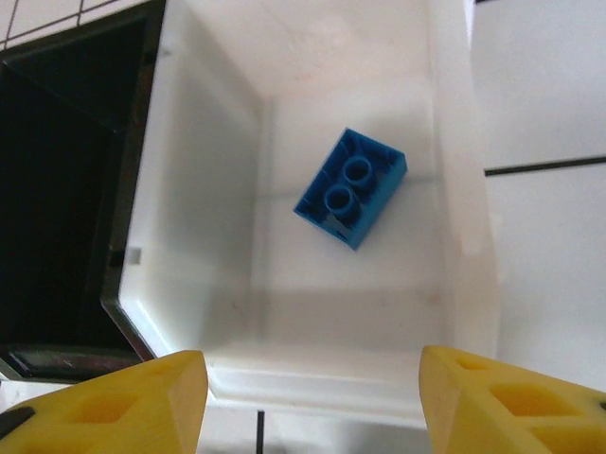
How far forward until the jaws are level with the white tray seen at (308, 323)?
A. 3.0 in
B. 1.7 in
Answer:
A.
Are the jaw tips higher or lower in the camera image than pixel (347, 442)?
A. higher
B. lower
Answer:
A.
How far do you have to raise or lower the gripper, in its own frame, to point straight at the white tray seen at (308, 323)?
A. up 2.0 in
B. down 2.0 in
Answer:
B.
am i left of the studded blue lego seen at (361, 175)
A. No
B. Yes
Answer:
B.
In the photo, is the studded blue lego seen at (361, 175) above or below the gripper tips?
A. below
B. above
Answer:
B.
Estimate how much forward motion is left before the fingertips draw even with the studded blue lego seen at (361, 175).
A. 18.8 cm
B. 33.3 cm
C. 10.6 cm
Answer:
C.
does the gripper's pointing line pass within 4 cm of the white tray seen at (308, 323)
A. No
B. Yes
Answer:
A.
